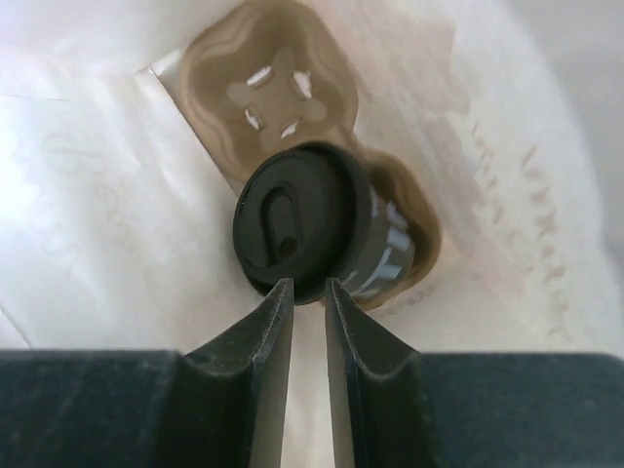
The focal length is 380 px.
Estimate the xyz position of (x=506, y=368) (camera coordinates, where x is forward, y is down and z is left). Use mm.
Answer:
(34, 11, -17)

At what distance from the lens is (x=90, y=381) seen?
3.3cm

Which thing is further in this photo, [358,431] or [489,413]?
[358,431]

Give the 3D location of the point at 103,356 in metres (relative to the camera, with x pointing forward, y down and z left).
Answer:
(0.035, 0.011, 0.019)

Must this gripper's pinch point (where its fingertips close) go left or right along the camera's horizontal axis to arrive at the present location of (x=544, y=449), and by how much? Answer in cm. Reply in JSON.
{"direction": "right", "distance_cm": 1.9}

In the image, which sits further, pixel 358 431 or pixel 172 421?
pixel 358 431

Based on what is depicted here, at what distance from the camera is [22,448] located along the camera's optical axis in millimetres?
30

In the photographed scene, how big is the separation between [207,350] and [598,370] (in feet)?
0.222

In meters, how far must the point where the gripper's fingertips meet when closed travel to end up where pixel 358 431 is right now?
0.092

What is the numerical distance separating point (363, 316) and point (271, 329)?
0.026 meters

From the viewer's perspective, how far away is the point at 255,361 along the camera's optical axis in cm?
7.3

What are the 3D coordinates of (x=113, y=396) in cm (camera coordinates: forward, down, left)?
(3.2, 1.3, 1.7)

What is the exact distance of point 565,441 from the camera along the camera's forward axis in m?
0.030

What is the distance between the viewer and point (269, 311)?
0.108 m

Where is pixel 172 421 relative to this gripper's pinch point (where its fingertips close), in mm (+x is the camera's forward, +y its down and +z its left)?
(-117, -4, 10)

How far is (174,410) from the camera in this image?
3.2 cm

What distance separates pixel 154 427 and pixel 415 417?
22mm

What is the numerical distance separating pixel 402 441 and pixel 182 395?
0.069 feet

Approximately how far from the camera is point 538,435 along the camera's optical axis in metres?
0.030

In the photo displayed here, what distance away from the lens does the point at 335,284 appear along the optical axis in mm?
139

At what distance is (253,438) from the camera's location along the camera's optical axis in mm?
61
